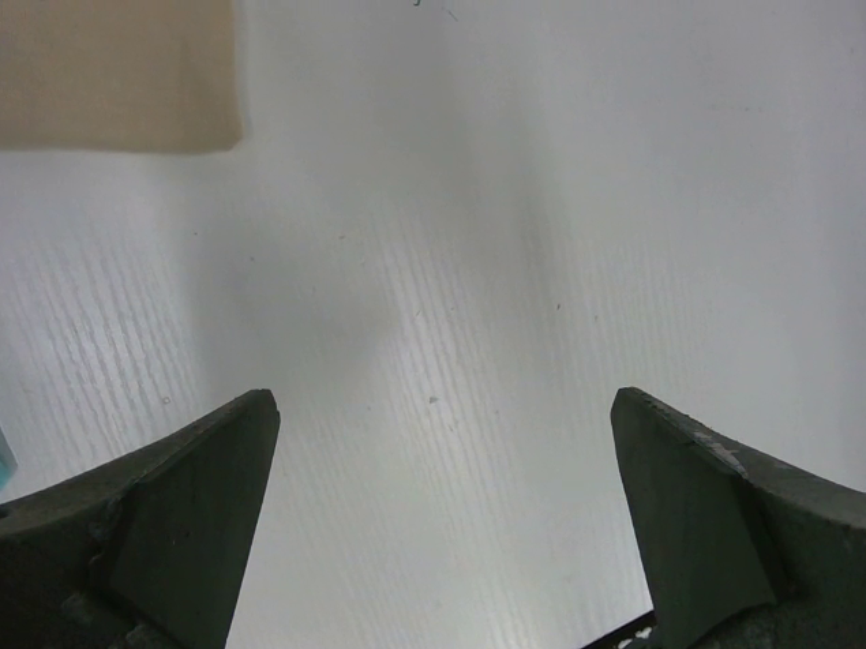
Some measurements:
What side-to-side motion aligns the claw with the tan cloth near (41, 68)?
Options: right: 11.9 cm | left: 11.9 cm
left: 11.9 cm
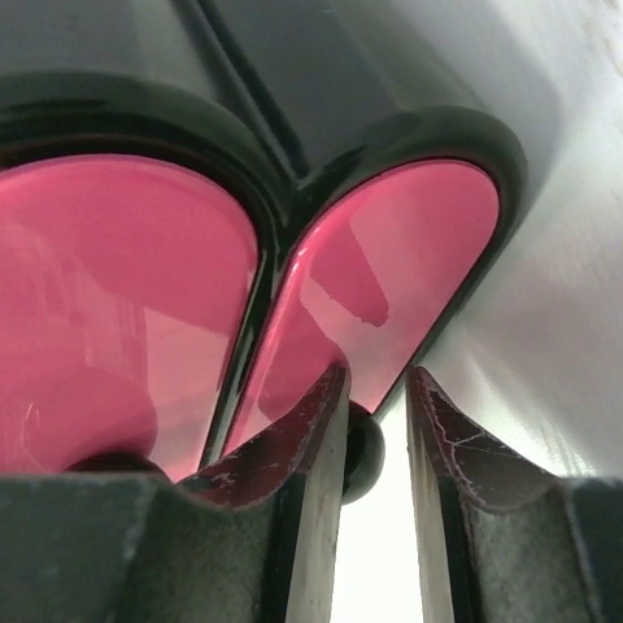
What side-to-side motion aligns the claw with the black box near (26, 52)?
Options: left: 4.3 cm | right: 4.3 cm
left: 4.3 cm
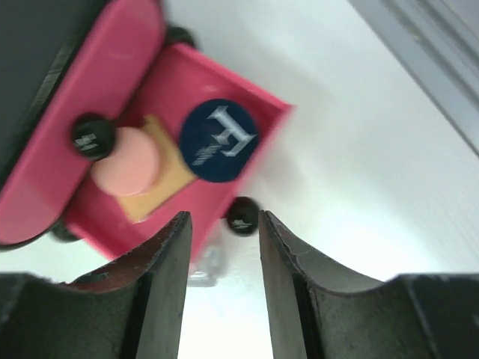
What side-to-side motion aligns the claw with the salmon-pink round puff near (126, 162)?
Options: left: 7.5 cm | right: 7.5 cm
left: 7.5 cm
